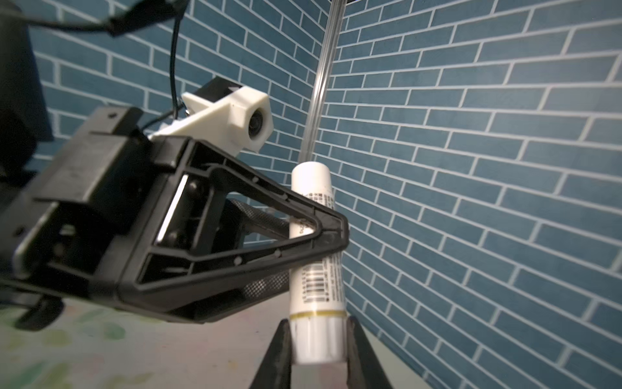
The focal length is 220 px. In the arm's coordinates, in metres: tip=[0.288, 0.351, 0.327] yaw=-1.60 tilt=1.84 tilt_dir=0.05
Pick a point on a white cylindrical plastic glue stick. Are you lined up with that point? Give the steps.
White cylindrical plastic glue stick: pixel (316, 281)
Going straight down, the gripper lands at: (313, 329)
Gap right in the image ≈ -0.004 m
Gap up in the image ≈ 0.002 m
Image right, in the arm's axes = (cos(yaw), sin(yaw)) = (cos(-1.60), sin(-1.60)) = (-0.029, -1.000)
Image up, in the arm's axes = (-sin(yaw), cos(yaw)) = (1.000, -0.029)
Move = gap right · image right + gap up · image up = -0.004 · (-0.029, -1.000) + 0.002 · (1.000, -0.029) = (0.002, 0.004) m
Goal = tip + move = (0.288, 0.351) + (0.002, 0.004) = (0.290, 0.355) m
Distance to move = √(0.002² + 0.004²) = 0.004 m
Lined up (within 0.02 m)? 0.004 < 0.02, so yes
